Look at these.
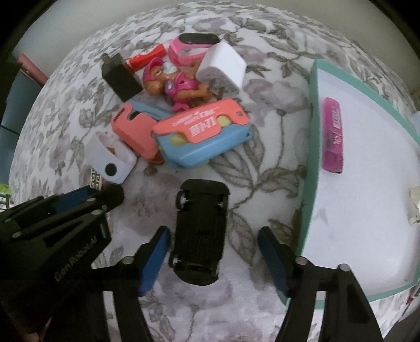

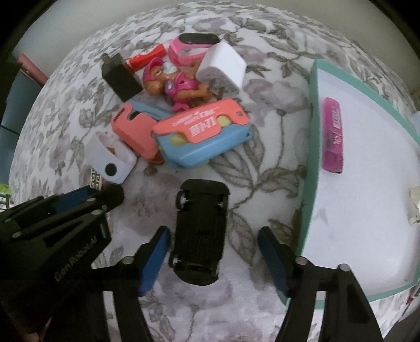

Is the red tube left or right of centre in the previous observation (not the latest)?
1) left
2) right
1
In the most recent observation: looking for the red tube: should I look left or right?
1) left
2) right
1
